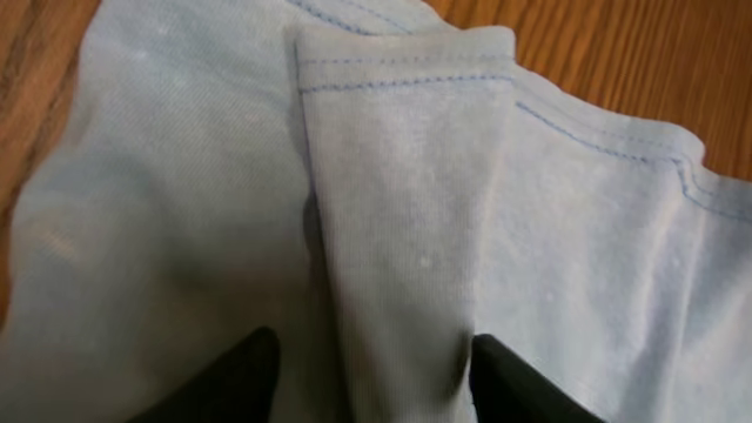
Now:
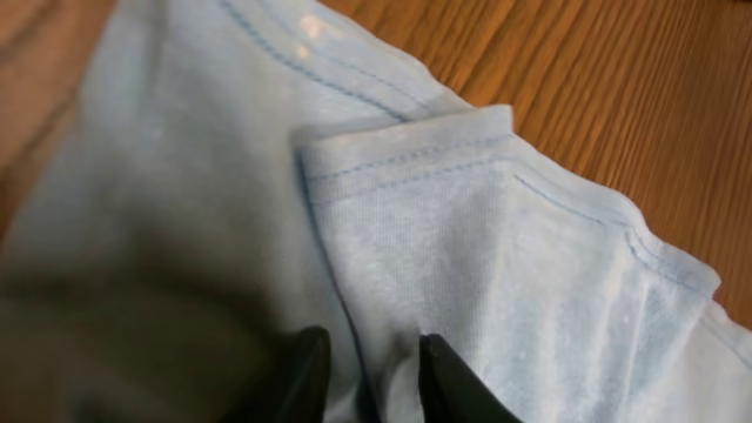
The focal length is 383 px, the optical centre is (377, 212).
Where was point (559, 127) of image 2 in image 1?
[528, 57]
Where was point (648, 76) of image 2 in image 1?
out of view
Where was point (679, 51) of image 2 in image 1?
out of view
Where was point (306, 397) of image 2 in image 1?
on the gripper
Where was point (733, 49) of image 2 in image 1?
out of view
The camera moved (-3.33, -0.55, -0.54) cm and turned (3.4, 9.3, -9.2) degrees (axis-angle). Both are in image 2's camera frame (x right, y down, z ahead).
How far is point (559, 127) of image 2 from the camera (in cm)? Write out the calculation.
In image 1: (528, 57)
Lens distortion: small
Corrected for the turn = (528, 57) rotated by (-3.4, -9.3, 9.2) degrees = (477, 109)
Disparity in x = 477 - 559 = -82 px
Pixels from centre = 477 - 377 = 100 px
Depth = (focal length * move right - pixels from centre * move ahead) / disparity = (383 * (-3.33) - 100 * (-0.54)) / (-82) = (-1275.39 - (-54)) / (-82) = -1221.39 / (-82) = 14.9 cm
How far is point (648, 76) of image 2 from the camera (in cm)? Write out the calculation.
In image 1: out of view, so can't triangulate
Depth: about 18.0 cm
